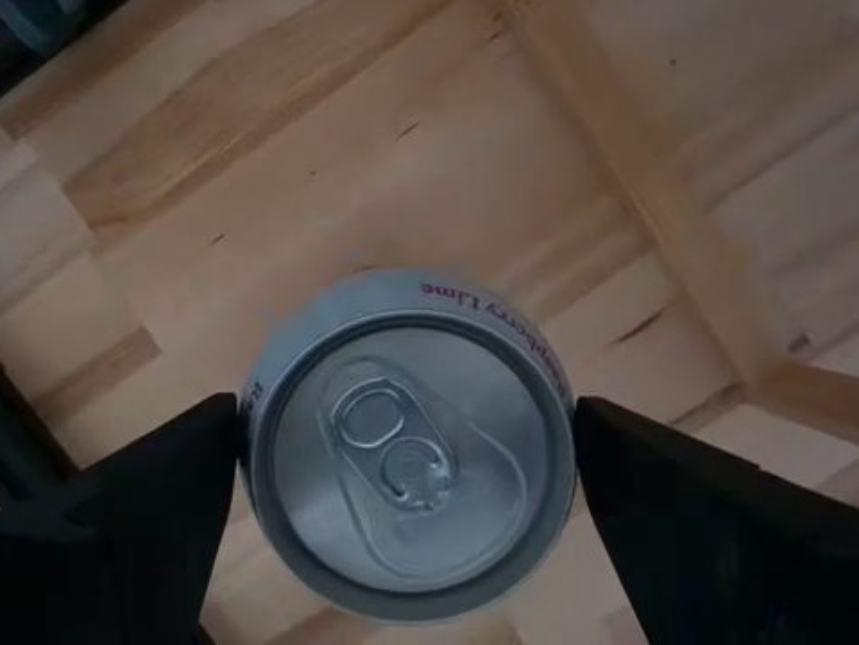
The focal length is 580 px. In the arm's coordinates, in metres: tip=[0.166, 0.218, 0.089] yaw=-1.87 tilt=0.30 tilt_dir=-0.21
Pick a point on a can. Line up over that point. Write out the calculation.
Can: at (407, 402)
Where the gripper would land: (418, 428)
Offset right in the image ≈ -0.002 m
Offset up in the image ≈ 0.008 m
Image right, in the arm's axes = (cos(yaw), sin(yaw)) = (cos(-1.87), sin(-1.87)) = (-0.295, -0.956)
Image up, in the arm's axes = (-sin(yaw), cos(yaw)) = (0.956, -0.295)
Move = offset right · image right + offset up · image up = -0.002 · (-0.295, -0.956) + 0.008 · (0.956, -0.295) = (0.008, 0.000) m
Target = tip + move = (0.166, 0.218) + (0.008, 0.000) = (0.174, 0.218) m
Distance to move = √(0.008² + 0.000²) = 0.008 m
Already lined up (within 0.02 m)? 0.008 < 0.02, so yes
